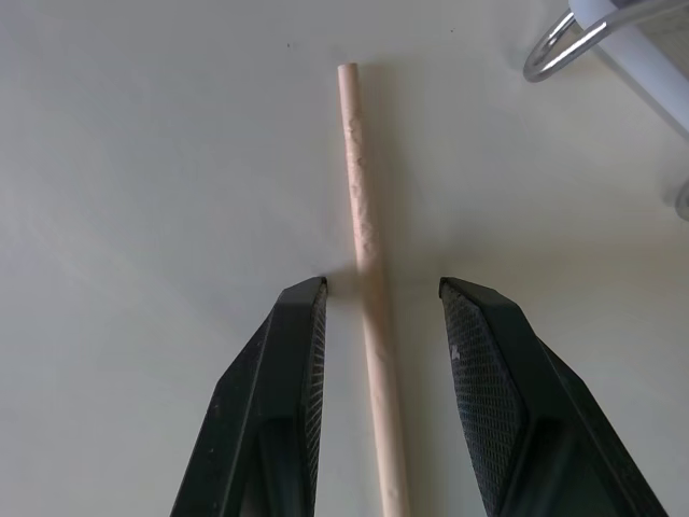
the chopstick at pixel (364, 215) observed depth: 4 inches
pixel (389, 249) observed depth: 4 inches
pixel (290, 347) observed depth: 3 inches
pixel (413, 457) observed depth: 4 inches
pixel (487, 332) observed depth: 3 inches
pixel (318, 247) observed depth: 4 inches
